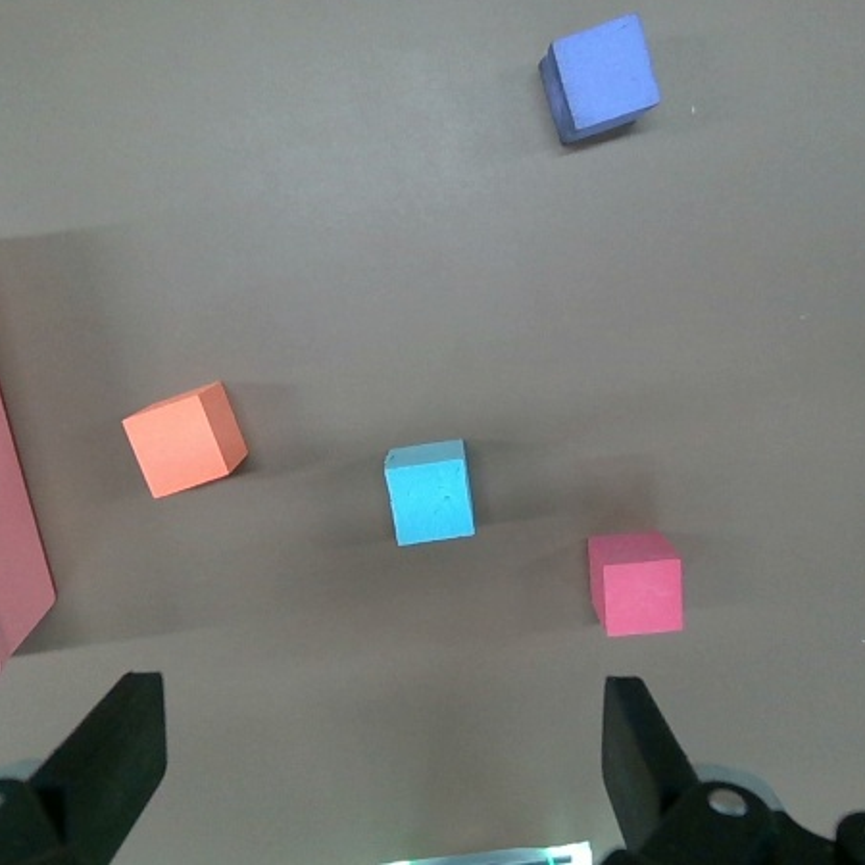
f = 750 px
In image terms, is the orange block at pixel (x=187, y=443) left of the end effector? Yes
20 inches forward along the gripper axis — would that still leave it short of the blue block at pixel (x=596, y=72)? No
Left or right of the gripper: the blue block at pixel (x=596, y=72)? Right
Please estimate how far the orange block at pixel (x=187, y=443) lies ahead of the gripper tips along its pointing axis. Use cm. 37.1 centimetres
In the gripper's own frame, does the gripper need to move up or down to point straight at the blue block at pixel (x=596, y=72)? Up
